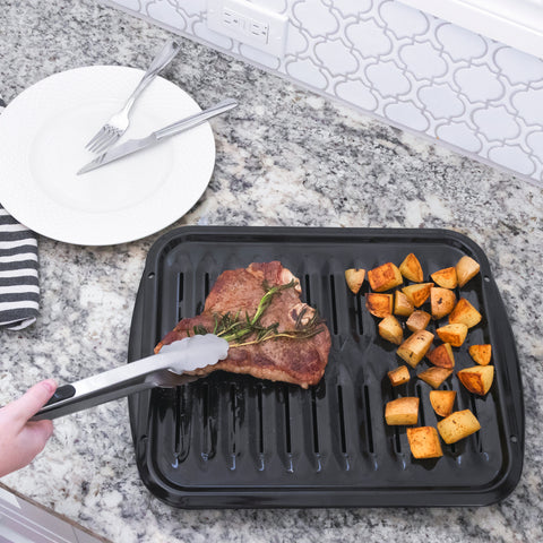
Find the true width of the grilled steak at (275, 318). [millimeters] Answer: 144 mm, roughly.
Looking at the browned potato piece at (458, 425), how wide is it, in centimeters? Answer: My estimate is 2.8 cm.
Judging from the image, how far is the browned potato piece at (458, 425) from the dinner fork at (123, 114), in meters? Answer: It comes to 0.553 m.
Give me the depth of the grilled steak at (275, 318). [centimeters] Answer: The grilled steak at (275, 318) sits about 104.5 cm away.
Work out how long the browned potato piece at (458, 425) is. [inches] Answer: 1.6 in or so.
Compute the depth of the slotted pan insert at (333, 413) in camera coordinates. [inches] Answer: Around 40.5 in.
